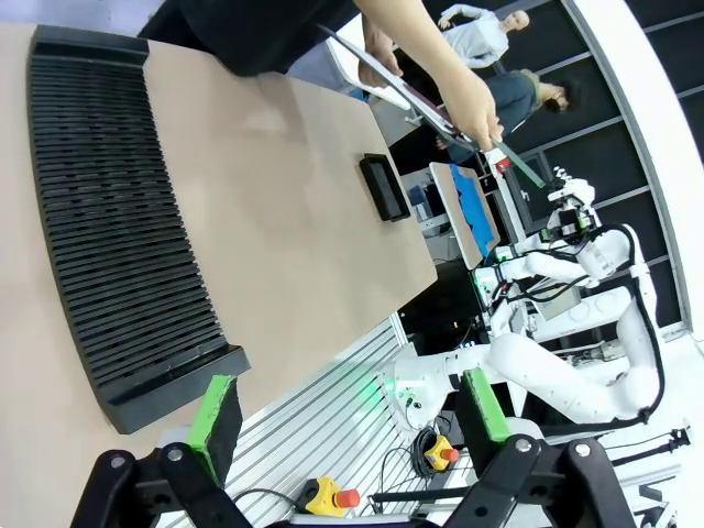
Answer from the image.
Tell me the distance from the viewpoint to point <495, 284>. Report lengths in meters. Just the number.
2.077
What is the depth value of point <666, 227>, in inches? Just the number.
140.1
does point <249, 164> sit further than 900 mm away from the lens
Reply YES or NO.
NO
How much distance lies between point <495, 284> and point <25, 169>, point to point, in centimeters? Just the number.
210.6
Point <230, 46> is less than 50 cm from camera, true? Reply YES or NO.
NO
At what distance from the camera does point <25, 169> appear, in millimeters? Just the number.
309
